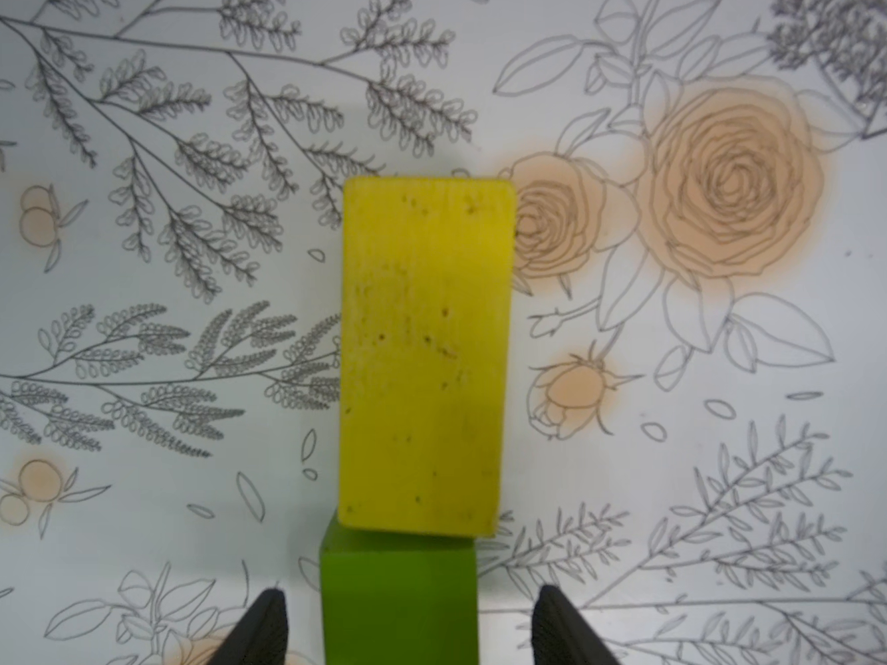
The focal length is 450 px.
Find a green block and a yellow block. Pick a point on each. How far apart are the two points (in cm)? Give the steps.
Green block: pixel (398, 582), depth ≈ 8.3 cm
Yellow block: pixel (429, 233), depth ≈ 7.6 cm
Offset in the image plane ≈ 5.9 cm
Depth offset = 8.3 - 7.6 = 0.7 cm
Straight-line distance = √(offset in the image plane² + depth offset²) = √(5.9² + 0.7²) = 5.9 cm
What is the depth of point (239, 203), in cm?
10.6
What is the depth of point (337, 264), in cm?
10.7
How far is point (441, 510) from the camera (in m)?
0.081
